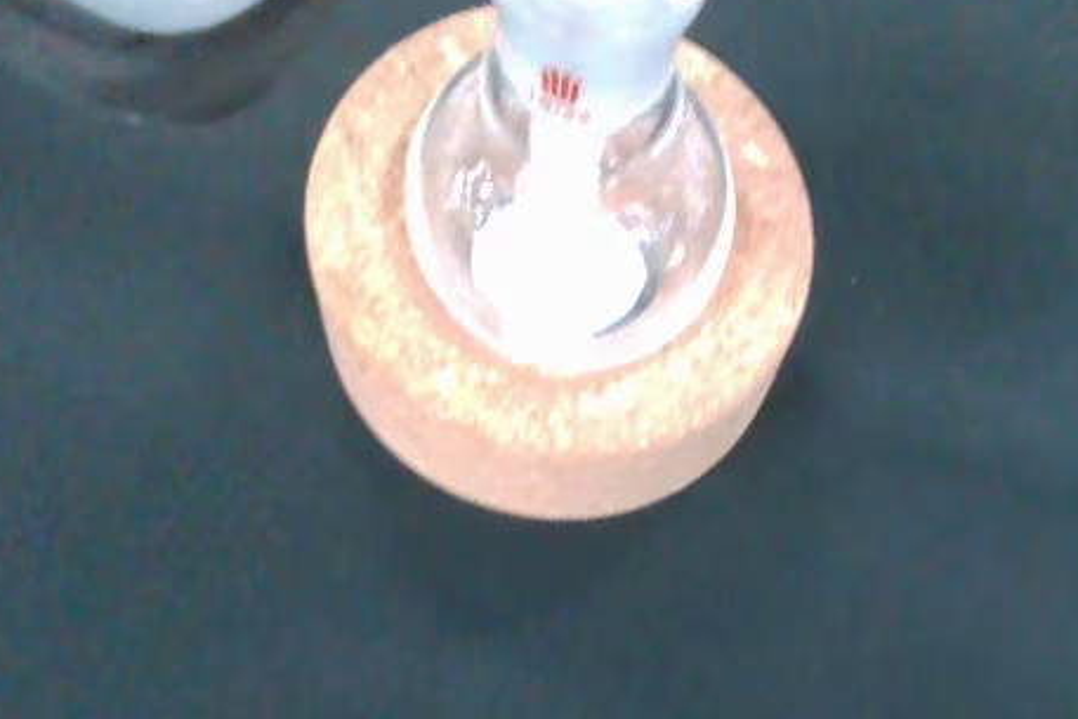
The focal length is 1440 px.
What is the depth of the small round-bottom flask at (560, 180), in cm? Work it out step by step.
True span ≈ 5.0 cm
Opposite edges: (406, 180), (732, 180)
Apparent span = 732 − 406 = 326 px
Depth = focal length × true span / apparent span = 1440 × 5.0 / 326 = 22.1 cm
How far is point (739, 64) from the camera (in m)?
0.273
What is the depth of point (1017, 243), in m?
0.275
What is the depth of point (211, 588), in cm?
22.7
